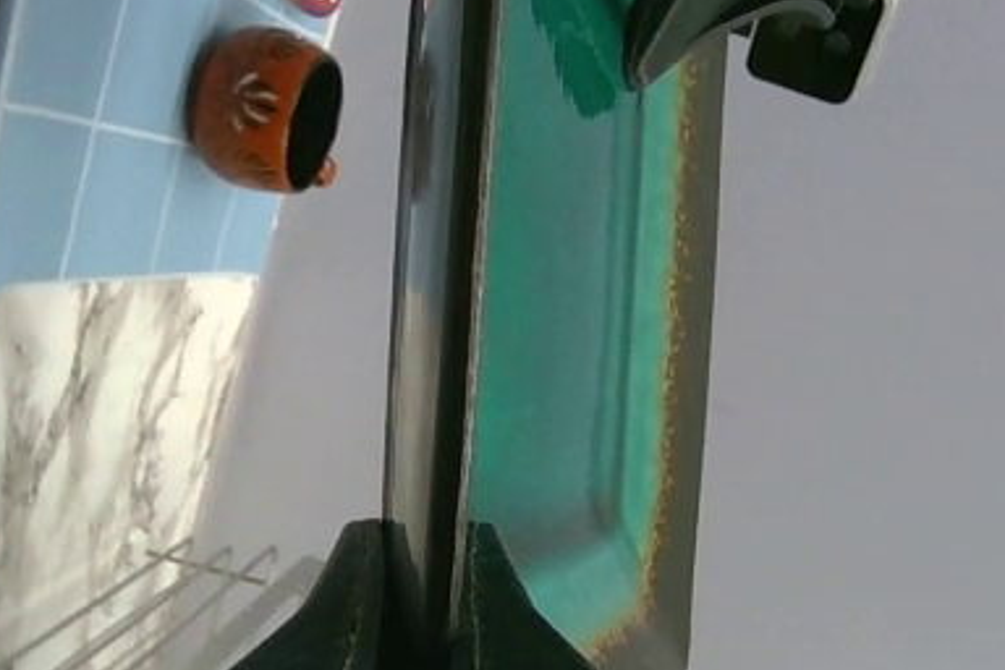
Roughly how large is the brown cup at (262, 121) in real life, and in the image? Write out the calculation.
True span ≈ 8.0 cm
Edge pixels: (255, 187), (273, 26)
Apparent span = √((273 − 255)² + (187 − 26)²) = 162 px
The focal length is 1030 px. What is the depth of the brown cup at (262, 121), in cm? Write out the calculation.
Depth = focal length × true span / apparent span = 1030 × 8.0 / 162 = 50.9 cm
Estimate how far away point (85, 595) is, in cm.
59.1
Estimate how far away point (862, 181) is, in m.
0.62
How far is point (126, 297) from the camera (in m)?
0.52
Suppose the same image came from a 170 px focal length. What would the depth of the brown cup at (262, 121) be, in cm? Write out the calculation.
Depth = focal length × true span / apparent span = 170 × 8.0 / 162 = 8.4 cm
